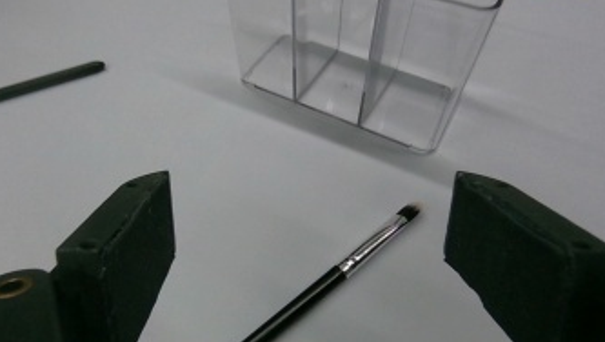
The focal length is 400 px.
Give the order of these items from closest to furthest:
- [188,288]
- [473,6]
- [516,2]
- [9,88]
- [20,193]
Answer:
[473,6], [188,288], [20,193], [9,88], [516,2]

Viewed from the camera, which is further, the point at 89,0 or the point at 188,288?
the point at 89,0

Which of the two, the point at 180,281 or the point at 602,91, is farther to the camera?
the point at 602,91

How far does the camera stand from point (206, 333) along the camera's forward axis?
15.9 cm

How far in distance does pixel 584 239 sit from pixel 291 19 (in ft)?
0.521

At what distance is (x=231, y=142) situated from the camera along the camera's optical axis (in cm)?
22.1

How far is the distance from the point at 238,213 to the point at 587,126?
19.7 centimetres

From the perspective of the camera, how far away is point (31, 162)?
0.211 metres

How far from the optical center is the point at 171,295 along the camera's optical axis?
6.63 inches

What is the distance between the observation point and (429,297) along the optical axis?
0.169 meters

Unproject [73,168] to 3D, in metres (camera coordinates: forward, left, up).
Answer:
(0.209, 0.127, 0.001)

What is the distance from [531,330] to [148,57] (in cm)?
26.6

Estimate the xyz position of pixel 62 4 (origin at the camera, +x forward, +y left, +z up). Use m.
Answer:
(0.308, 0.197, 0.136)

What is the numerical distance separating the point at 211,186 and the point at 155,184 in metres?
0.117

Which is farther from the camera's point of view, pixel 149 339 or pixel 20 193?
pixel 20 193

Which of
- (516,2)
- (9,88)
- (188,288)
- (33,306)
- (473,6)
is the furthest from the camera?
(516,2)

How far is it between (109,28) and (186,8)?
0.060 metres

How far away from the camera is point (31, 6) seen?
308 mm

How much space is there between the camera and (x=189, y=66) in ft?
0.854

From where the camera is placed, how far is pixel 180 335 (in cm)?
15.9

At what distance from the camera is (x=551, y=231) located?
72 mm

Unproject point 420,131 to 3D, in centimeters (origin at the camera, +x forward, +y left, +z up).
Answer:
(20.6, -6.0, 2.0)

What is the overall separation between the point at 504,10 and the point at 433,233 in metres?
0.200
